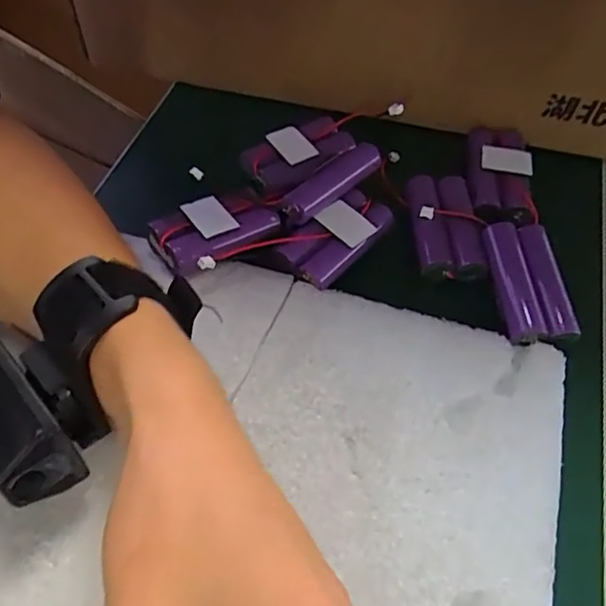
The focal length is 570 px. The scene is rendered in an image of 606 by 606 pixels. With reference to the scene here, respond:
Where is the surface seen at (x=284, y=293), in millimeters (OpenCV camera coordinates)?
(-10, -5, 303)

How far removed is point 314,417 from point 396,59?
0.790ft

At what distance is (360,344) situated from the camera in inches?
11.20

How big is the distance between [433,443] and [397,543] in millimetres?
46

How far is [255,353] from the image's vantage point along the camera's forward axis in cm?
28.0

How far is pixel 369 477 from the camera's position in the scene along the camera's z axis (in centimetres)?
24.6

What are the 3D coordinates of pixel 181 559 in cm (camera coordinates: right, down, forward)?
(-3.3, 7.0, 15.6)

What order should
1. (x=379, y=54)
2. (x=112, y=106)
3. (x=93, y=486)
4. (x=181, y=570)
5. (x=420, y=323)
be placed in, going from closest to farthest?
(x=181, y=570), (x=93, y=486), (x=420, y=323), (x=379, y=54), (x=112, y=106)

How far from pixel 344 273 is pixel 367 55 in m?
0.160

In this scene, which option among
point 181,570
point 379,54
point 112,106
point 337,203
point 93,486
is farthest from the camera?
point 112,106

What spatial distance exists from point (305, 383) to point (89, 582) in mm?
118

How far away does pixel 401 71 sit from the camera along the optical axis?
1.257ft

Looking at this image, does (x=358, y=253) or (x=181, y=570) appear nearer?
(x=181, y=570)

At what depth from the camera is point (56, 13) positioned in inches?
31.08

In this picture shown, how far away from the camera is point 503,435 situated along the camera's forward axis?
0.849 ft

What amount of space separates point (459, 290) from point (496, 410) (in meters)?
0.073

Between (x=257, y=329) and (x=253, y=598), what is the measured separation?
0.150m

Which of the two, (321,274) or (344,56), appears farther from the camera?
(344,56)

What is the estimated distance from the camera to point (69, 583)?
0.720ft

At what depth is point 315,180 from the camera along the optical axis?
33.3 cm

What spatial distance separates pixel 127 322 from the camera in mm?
206

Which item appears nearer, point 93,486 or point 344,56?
point 93,486

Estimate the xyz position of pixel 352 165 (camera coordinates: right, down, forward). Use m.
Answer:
(0.029, -0.080, 0.335)
